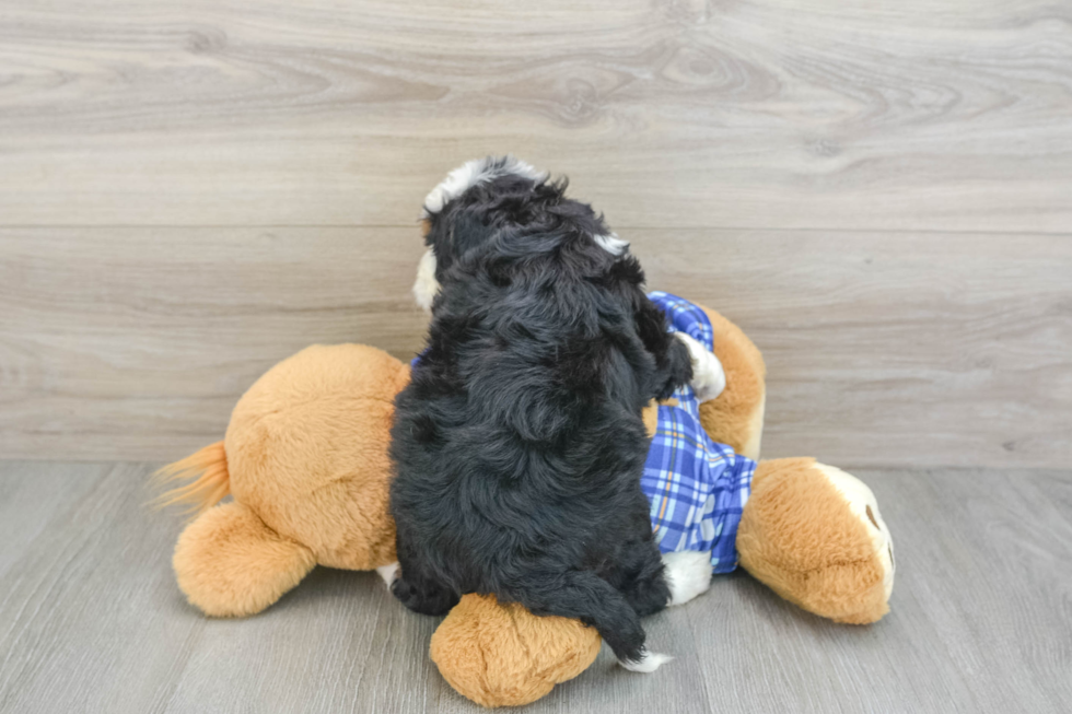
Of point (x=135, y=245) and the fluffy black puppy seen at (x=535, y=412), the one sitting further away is point (x=135, y=245).
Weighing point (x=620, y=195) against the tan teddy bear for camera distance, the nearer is the tan teddy bear.
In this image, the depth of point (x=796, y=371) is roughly 813mm.
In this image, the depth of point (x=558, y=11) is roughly 711mm.
